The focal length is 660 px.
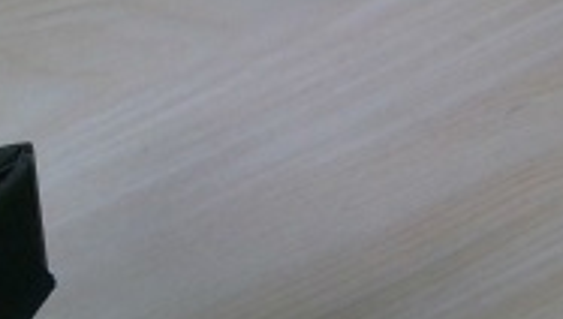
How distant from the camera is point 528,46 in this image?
19.6cm

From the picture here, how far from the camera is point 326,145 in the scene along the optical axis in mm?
178

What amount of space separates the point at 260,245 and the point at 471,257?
5.4 centimetres

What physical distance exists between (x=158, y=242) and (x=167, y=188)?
0.047 ft

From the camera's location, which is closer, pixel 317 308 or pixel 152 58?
pixel 317 308

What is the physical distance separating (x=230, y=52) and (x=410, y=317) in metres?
0.09

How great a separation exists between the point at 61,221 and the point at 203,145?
4.0 cm

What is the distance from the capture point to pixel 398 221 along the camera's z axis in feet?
0.56

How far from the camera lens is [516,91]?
7.46 inches

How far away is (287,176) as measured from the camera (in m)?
0.17

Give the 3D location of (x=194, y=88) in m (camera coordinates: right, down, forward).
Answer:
(-0.024, -0.020, 0.183)

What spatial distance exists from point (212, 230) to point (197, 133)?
1.08 inches

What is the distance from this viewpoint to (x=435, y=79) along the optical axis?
0.621ft

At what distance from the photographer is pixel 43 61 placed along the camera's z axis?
0.18 m

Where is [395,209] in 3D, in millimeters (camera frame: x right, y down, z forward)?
(30, 13, 172)

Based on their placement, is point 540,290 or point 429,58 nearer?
point 540,290

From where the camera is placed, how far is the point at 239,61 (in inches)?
7.37

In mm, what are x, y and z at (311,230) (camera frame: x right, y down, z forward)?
(8, 18, 169)

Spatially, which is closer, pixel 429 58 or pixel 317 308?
pixel 317 308

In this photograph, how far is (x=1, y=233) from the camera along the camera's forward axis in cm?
8.0

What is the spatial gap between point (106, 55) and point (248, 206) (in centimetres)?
6.0
